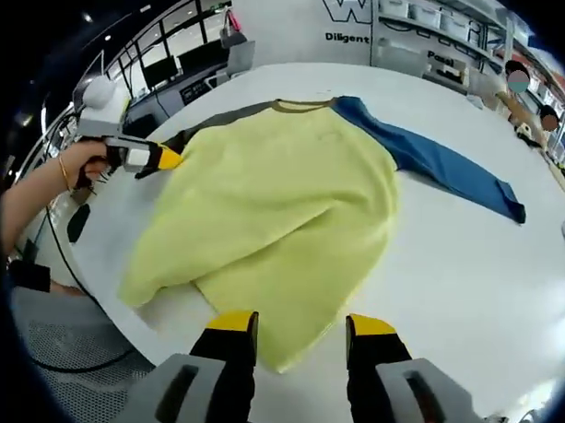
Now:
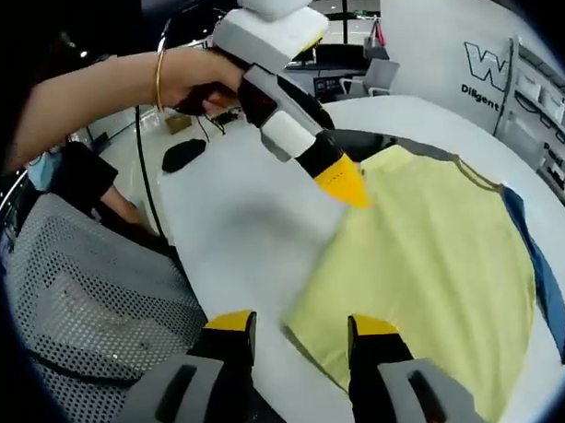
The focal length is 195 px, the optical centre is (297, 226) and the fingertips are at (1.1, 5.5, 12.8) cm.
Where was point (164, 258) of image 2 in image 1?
[82, 297]
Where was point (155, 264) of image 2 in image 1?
[77, 303]
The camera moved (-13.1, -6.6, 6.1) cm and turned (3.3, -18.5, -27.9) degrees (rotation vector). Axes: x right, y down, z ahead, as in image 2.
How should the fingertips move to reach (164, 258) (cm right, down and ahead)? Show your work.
Same point in image 1: (82, 297)
Lens distortion: too large to triangulate
Depth by eye ≈ 16.6 cm
Right of the camera ≈ -13.8 cm
Down from the camera ≈ 3.3 cm
Offset = (right, down, depth) - fingertips = (-13.8, 3.3, 16.6) - (1.1, 5.5, 12.8) = (-14.9, -2.2, 3.8) cm
Is that point where the fingertips would close? no
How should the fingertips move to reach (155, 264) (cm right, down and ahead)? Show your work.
Same point in image 1: (77, 303)
Lens distortion: too large to triangulate
Depth by eye ≈ 15.1 cm
Right of the camera ≈ -14.0 cm
Down from the camera ≈ 3.8 cm
Offset = (right, down, depth) - fingertips = (-14.0, 3.8, 15.1) - (1.1, 5.5, 12.8) = (-15.1, -1.7, 2.3) cm
Is that point where the fingertips would close? no
